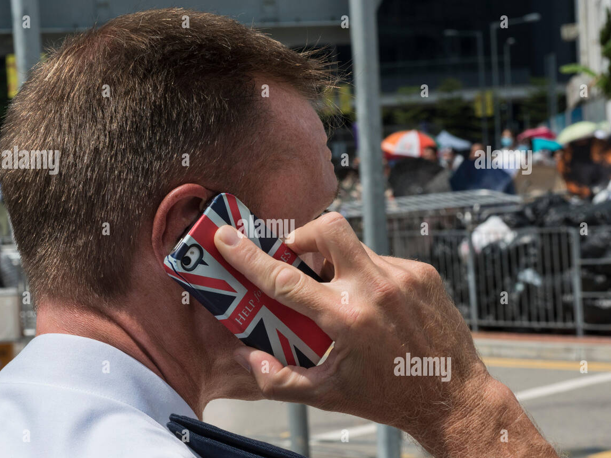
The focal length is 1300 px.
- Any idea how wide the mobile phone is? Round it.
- 2 inches.
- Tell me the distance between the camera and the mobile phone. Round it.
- 30 inches.
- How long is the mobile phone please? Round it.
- 4 inches.
